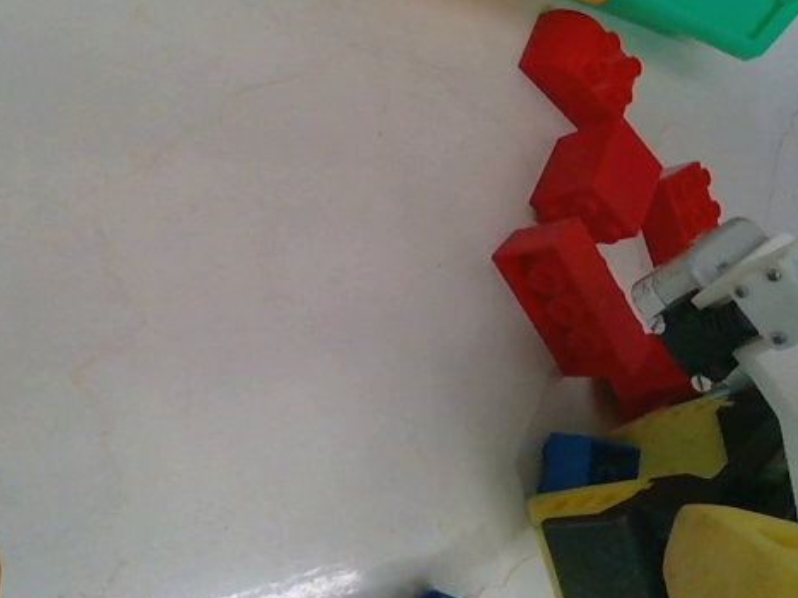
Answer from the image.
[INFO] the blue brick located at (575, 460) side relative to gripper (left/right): right
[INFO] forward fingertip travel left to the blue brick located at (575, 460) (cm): 13.8
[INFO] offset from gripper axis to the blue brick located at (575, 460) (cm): 9.7 right and 9.9 down
